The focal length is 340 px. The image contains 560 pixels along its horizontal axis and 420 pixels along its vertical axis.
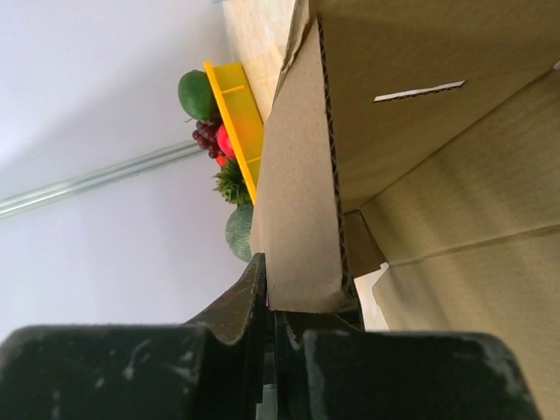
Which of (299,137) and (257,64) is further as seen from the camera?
(257,64)

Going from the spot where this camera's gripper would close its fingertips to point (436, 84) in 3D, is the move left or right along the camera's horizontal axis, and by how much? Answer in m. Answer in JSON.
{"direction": "right", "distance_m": 0.054}

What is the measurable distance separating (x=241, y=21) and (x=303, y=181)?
48.3 centimetres

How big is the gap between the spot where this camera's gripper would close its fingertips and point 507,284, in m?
0.108

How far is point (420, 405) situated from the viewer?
1.17 inches

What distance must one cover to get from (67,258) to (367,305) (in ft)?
2.402

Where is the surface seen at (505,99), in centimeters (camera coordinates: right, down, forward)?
(8.3, -4.2, 12.5)

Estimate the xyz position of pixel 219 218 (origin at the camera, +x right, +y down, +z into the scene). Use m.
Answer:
(-0.148, 0.013, 0.837)

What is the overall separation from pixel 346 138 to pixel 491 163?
2.40 inches

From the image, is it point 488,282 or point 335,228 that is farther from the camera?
point 488,282

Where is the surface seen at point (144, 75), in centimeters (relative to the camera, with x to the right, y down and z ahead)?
(-25.8, -26.3, 65.1)

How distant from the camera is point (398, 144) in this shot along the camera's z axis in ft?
0.516

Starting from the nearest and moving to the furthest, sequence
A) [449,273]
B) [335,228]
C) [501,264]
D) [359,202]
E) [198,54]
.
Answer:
1. [335,228]
2. [501,264]
3. [449,273]
4. [359,202]
5. [198,54]

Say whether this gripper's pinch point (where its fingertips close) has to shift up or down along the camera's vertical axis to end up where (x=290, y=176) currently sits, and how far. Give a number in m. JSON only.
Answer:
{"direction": "up", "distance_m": 0.030}

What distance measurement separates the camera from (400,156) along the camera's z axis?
0.173 meters

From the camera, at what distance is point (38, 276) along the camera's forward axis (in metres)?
0.784

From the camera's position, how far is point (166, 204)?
2.783 feet

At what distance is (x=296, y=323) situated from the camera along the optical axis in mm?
77

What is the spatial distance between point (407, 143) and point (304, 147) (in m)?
0.093

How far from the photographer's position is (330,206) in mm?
69

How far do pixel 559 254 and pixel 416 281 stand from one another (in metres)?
0.121

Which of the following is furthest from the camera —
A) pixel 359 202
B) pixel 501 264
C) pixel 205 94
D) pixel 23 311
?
pixel 23 311

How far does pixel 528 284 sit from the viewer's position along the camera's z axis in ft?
0.468

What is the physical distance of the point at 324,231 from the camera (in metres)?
0.071

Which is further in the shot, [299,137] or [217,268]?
[217,268]

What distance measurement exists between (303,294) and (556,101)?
0.102 m

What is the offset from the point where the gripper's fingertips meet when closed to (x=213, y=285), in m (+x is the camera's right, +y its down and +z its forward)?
(-0.147, 0.146, 0.633)
